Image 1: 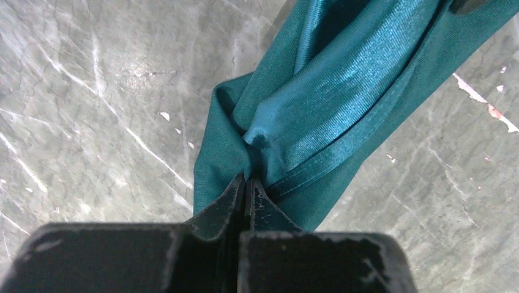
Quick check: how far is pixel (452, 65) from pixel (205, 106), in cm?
About 11.7cm.
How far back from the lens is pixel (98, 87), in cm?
About 13.6cm.
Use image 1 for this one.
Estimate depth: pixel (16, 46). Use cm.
About 12.9cm.
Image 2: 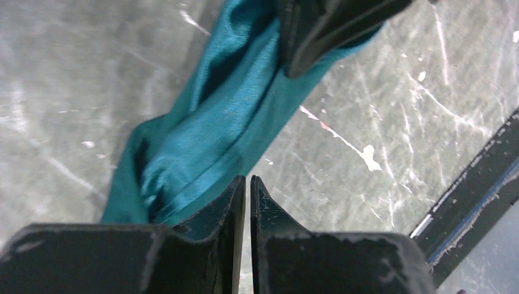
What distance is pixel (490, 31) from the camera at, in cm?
About 23.2cm.
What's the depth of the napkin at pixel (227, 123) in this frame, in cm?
About 16.8cm.
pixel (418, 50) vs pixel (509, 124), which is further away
Pixel (509, 124).
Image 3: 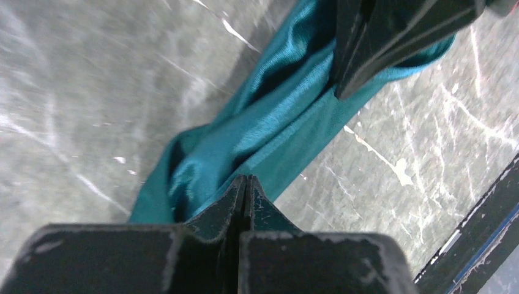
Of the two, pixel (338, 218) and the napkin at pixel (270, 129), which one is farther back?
Pixel (338, 218).
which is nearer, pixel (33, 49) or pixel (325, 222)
Pixel (33, 49).
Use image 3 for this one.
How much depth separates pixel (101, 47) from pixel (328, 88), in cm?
About 2.8cm.
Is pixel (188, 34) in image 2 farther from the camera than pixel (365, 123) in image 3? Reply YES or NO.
NO.
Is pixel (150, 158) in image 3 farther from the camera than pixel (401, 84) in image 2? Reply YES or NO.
NO.
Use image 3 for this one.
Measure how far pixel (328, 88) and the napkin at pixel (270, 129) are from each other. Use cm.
About 4.7cm.
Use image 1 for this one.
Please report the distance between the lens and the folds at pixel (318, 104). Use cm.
About 10.9cm.
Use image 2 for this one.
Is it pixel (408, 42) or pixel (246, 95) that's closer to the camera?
Pixel (246, 95).
